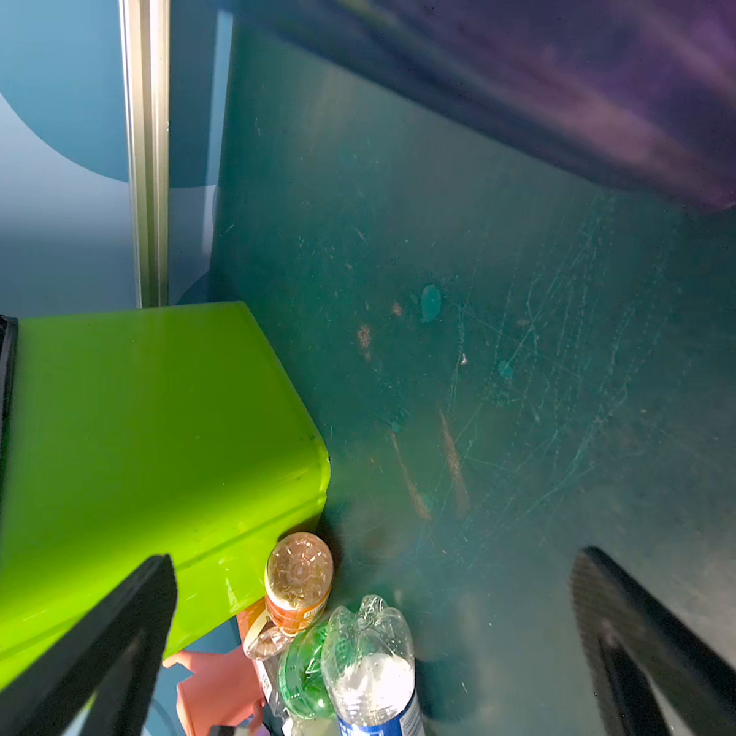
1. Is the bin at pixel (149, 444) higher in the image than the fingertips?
Yes.
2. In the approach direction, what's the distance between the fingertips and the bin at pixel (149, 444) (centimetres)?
Along where the gripper points, the separation between its tips and the bin at pixel (149, 444) is 17.8 centimetres.
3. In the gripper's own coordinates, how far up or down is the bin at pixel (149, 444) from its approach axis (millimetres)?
In the end effector's frame, the vertical correction needed to align with the bin at pixel (149, 444) is 115 millimetres down.
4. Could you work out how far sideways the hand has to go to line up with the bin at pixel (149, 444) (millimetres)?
Measured left/right from the fingertips, the bin at pixel (149, 444) sits 150 millimetres left.
